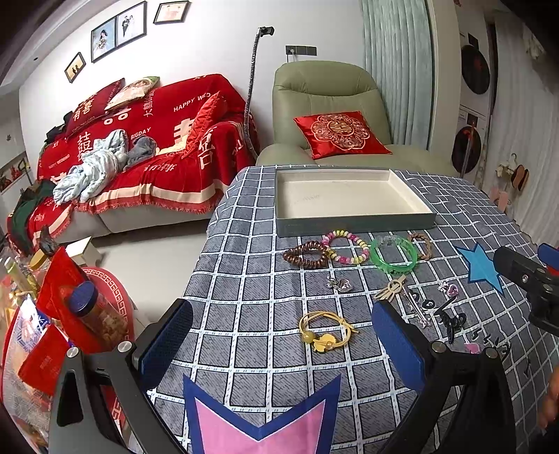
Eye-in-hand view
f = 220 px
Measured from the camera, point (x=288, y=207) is 40 centimeters away.
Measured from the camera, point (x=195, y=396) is 16 centimeters away.
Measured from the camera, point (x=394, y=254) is 29 centimeters away.
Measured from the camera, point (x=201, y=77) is 119 centimeters away.
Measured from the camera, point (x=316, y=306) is 24 centimeters away.
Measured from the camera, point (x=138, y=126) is 122 centimeters away.
